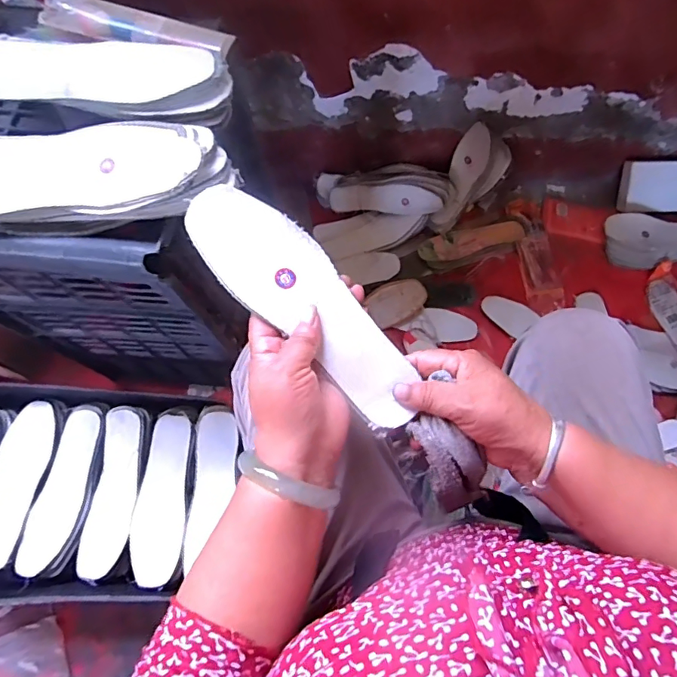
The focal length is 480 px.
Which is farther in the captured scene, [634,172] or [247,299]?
[634,172]

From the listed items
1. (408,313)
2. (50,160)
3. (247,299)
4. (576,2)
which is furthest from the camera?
(408,313)

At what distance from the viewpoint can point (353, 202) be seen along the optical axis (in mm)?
971

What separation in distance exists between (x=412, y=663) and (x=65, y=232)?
1.505 ft

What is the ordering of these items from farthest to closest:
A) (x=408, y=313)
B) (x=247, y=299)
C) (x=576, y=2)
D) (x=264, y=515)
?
(x=408, y=313), (x=576, y=2), (x=247, y=299), (x=264, y=515)

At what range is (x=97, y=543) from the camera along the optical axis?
0.689 metres

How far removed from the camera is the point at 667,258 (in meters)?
0.924

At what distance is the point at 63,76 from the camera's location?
49.6cm

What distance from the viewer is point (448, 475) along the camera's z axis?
343 millimetres

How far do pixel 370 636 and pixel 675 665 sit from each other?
15.0 centimetres

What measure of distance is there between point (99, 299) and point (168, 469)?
26.0cm

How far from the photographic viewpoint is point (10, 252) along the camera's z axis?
0.474 meters

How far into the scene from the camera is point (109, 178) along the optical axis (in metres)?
0.460

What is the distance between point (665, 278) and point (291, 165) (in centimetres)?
80.0

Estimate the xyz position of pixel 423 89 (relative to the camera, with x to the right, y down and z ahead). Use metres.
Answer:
(0.151, -0.431, 0.812)

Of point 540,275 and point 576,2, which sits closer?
point 576,2

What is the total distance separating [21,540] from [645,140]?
1.270m

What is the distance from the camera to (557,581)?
0.826 ft

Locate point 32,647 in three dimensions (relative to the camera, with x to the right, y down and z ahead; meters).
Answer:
(-0.449, 0.460, 0.769)

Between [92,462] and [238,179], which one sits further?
[92,462]

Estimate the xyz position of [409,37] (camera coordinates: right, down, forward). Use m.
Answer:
(0.112, -0.461, 0.720)

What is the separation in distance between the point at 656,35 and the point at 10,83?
0.877 m

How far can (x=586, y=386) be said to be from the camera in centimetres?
42.4
